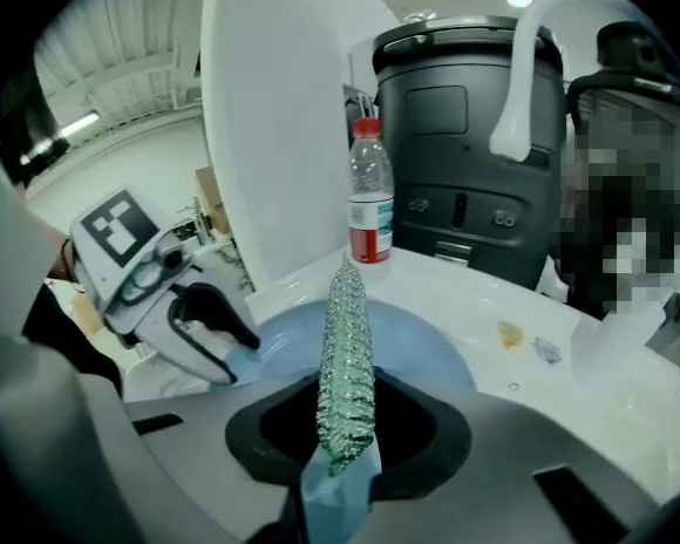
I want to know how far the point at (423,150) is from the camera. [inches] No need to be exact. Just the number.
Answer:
15
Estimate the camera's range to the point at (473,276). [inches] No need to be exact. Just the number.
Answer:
9
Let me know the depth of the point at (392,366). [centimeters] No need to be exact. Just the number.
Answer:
17
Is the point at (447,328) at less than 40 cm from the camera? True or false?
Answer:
True.
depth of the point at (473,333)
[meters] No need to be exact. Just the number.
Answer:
0.17
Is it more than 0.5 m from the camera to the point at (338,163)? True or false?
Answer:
False.
